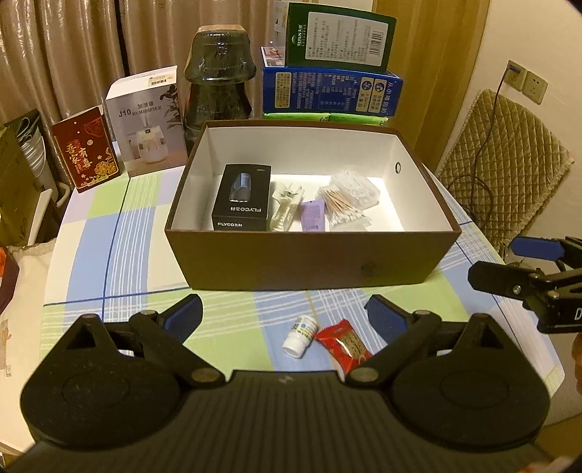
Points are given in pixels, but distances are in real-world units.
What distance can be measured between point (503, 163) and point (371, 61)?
0.62 meters

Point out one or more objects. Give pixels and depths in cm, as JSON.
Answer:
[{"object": "counter", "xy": [108, 262], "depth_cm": 36.0}, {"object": "black FLYCO carton", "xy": [242, 198], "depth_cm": 39.8}, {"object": "cream plastic clip", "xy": [286, 211], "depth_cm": 41.9}, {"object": "small white bottle", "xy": [301, 335], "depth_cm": 29.0}, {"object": "brown box", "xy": [309, 262], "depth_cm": 30.5}, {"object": "humidifier carton", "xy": [147, 120], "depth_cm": 41.8}]

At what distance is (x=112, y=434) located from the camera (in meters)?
0.03

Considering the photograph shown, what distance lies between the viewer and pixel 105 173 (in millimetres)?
464

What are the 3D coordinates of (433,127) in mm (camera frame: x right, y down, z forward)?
(571, -403, 876)

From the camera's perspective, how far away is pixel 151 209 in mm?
438

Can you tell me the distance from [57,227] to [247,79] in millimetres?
1319

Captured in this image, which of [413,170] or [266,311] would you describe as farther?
[413,170]

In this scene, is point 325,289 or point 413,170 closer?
point 325,289

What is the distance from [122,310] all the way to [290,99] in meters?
0.46

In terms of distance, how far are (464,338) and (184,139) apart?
1.730 ft

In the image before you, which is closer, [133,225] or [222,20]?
[133,225]

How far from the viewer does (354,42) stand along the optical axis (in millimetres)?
394

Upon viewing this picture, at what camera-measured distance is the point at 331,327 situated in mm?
311

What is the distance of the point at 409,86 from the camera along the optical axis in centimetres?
71.0

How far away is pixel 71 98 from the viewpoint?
98.2cm

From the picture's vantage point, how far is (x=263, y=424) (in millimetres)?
45

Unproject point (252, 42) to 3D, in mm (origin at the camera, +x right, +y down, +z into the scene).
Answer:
(-170, -986, 1152)
